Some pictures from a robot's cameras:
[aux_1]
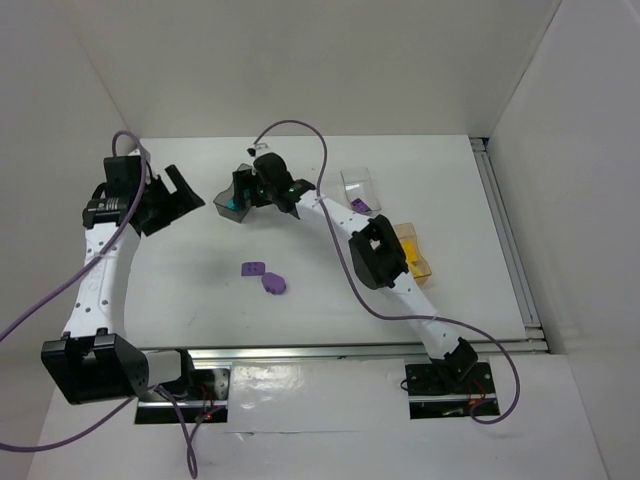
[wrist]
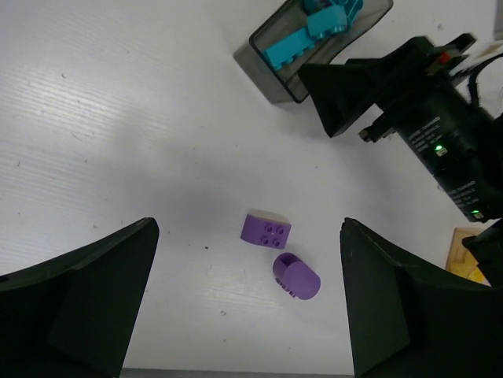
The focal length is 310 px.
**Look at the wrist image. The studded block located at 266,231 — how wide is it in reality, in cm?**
Approximately 3.2 centimetres.

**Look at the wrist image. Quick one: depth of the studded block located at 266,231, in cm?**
Approximately 37.2 centimetres.

